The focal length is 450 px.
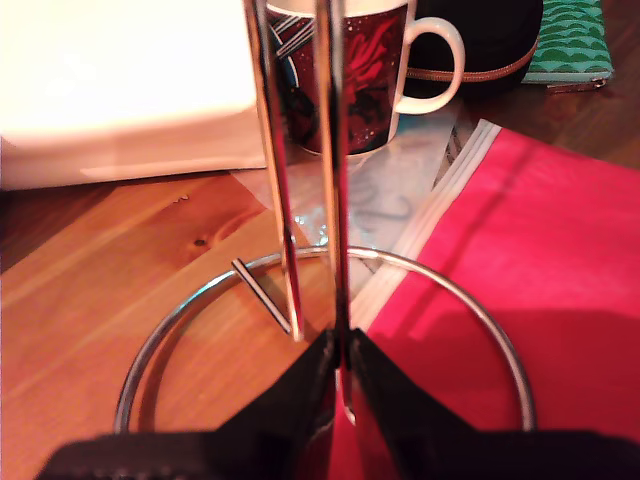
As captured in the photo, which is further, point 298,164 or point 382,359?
point 298,164

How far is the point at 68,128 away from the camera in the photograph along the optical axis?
20.6 cm

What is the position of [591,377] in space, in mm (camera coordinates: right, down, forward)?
(92, 46, 158)

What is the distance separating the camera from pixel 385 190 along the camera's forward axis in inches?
9.56

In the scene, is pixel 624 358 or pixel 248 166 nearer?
pixel 624 358

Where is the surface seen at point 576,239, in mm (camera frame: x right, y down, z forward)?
(112, -3, 205)

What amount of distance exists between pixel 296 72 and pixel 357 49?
3.4cm

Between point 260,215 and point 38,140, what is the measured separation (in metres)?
0.107

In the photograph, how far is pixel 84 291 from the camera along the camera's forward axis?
0.205m

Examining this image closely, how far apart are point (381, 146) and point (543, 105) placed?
0.380 ft

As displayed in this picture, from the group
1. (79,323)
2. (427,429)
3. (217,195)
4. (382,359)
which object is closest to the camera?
(427,429)

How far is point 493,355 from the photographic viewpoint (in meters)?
0.167

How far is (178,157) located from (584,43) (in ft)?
0.949

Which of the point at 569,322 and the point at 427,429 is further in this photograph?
the point at 569,322

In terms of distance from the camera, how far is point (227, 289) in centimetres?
20.1

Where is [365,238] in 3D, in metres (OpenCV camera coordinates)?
(0.019, -0.003, 0.217)

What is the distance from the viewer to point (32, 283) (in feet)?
0.693

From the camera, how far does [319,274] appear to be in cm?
20.3

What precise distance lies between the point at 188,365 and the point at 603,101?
0.300 metres

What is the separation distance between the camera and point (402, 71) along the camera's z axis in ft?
0.814

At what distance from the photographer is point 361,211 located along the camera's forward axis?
0.232m

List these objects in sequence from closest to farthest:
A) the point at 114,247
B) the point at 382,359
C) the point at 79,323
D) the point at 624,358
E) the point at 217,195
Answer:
1. the point at 382,359
2. the point at 624,358
3. the point at 79,323
4. the point at 114,247
5. the point at 217,195

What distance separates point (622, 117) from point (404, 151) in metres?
0.140
